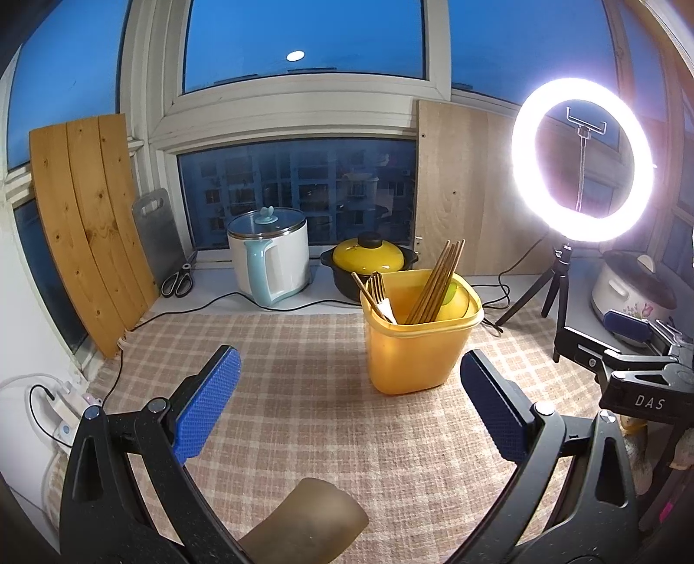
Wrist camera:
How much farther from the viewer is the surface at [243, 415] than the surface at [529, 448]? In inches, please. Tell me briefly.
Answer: About 10.1 in further away.
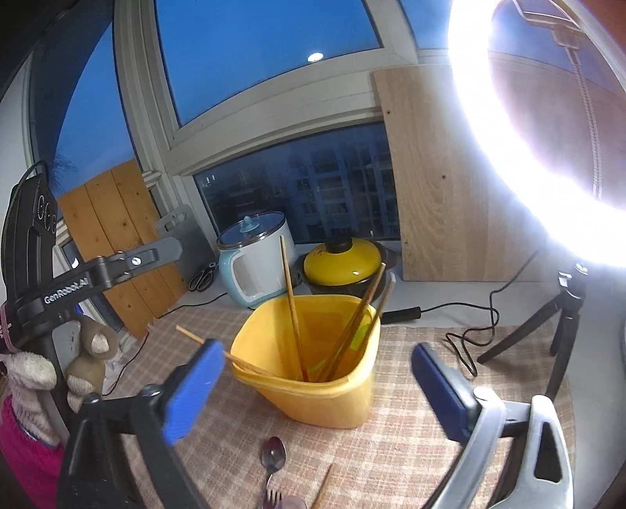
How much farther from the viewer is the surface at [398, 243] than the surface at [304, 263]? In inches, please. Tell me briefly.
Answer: About 3.8 in further away.
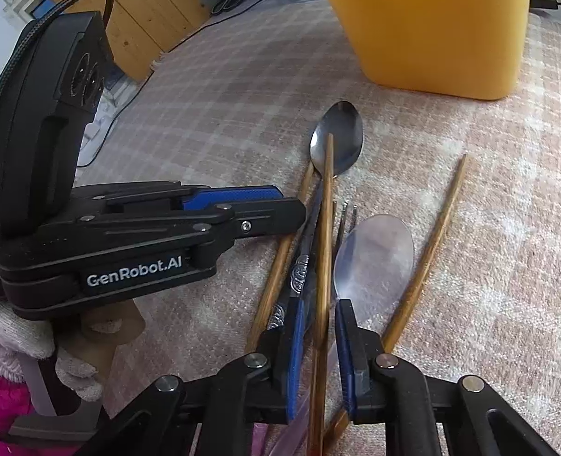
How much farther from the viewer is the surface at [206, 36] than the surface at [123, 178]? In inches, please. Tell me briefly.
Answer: About 4.5 in further away.
